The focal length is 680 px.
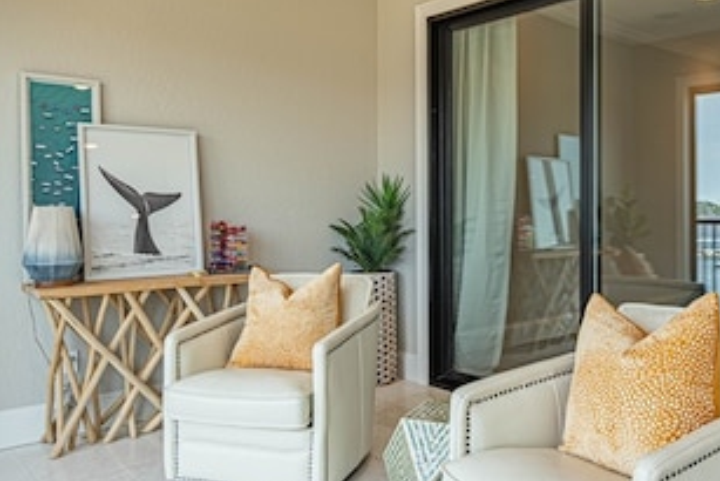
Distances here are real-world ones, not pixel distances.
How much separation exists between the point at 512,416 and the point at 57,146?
268cm

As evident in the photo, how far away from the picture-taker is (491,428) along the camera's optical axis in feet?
6.25

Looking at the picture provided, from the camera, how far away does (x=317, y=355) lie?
2587 millimetres

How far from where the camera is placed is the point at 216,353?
3.09 m

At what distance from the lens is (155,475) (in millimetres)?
3063

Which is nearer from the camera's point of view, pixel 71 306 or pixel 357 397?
pixel 357 397

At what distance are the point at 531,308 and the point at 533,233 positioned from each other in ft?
1.43

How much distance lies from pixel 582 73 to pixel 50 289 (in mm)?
2726

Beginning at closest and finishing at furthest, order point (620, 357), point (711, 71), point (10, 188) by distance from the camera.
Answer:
1. point (620, 357)
2. point (711, 71)
3. point (10, 188)

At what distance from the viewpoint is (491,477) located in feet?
5.64

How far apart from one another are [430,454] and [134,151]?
229 cm

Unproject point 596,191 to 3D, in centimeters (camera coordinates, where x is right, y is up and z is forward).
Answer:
(121, 25, 332)

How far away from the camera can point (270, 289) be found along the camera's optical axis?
306 cm

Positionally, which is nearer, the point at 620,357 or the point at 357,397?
the point at 620,357

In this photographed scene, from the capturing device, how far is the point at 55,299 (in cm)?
328

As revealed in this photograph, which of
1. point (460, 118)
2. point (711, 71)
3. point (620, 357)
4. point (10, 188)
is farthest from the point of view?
point (460, 118)

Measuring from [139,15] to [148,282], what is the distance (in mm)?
1427

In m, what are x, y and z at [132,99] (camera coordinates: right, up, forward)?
(-1.17, 0.75, 3.77)

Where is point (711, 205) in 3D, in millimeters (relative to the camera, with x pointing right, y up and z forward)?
(1580, 156, 2876)

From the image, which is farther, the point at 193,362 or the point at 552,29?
the point at 552,29

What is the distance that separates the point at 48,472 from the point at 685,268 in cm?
294

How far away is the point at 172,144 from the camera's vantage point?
3848mm

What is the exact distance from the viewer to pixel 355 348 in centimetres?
283
